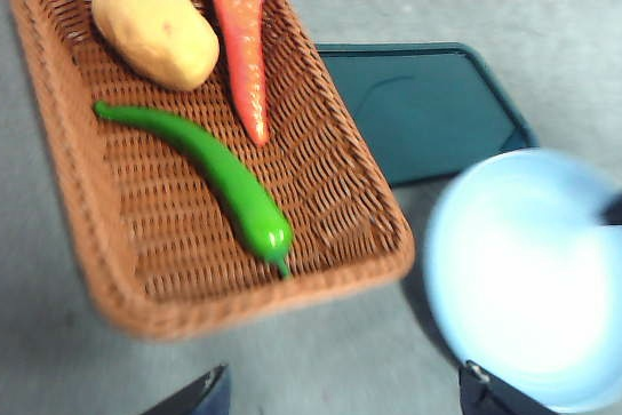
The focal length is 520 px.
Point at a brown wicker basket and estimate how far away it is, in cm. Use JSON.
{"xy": [87, 245], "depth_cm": 25.6}
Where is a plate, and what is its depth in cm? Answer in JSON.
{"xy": [544, 280], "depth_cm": 44.7}
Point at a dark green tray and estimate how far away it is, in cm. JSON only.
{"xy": [431, 108], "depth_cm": 50.5}
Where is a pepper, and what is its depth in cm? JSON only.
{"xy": [215, 170], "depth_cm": 33.5}
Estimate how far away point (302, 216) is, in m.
0.376
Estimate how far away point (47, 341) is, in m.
0.283
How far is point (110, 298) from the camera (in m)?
0.246
